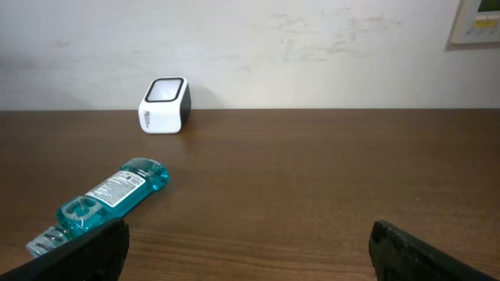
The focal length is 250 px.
The blue bottle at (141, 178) lies ahead of the gripper tips, along the gripper axis, by 228 millimetres.
From the end effector fingertips to the white label it is 297 millimetres.
In this image, the blue bottle sits on the gripper's left.
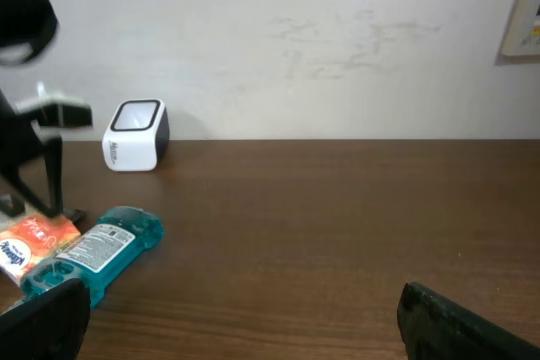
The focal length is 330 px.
The white label at (103, 241) lies ahead of the gripper tips, along the gripper axis, by 203 millimetres.
From the end effector fingertips to the orange-and-yellow packet it is 314 millimetres.
In this image, the blue bottle sits on the gripper's left.
